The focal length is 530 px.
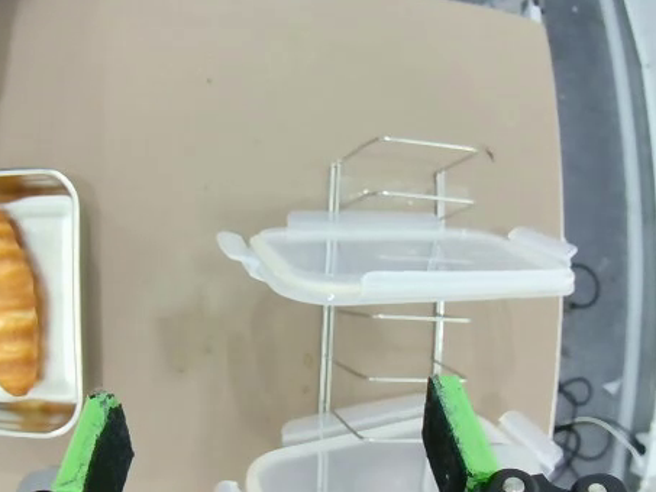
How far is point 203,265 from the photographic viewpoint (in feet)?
1.273

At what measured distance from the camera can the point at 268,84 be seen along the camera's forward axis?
410 millimetres

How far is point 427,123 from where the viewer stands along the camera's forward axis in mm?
428

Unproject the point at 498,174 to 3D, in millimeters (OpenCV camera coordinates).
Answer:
(146, -62, 433)

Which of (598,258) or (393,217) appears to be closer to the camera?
(393,217)

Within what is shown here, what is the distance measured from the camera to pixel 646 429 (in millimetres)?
1440

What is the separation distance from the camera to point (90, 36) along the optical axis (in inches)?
15.45

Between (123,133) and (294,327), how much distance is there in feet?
0.669

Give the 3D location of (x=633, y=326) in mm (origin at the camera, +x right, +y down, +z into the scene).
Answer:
(987, 241, 1485)

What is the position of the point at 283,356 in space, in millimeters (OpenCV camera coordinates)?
(-34, 84, 390)

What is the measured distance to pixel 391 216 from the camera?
0.411m

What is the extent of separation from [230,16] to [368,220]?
0.207 meters

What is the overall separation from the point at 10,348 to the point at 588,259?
157.0 centimetres

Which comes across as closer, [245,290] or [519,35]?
[245,290]

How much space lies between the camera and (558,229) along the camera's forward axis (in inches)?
17.22

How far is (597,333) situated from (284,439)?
140.5 cm

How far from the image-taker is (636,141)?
1.558 metres

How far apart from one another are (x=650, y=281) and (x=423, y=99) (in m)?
1.465

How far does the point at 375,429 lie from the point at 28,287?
287 mm

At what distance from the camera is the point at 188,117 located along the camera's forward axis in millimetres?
398

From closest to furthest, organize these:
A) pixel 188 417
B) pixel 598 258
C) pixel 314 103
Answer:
pixel 188 417
pixel 314 103
pixel 598 258

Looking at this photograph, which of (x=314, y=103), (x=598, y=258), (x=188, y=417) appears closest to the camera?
(x=188, y=417)
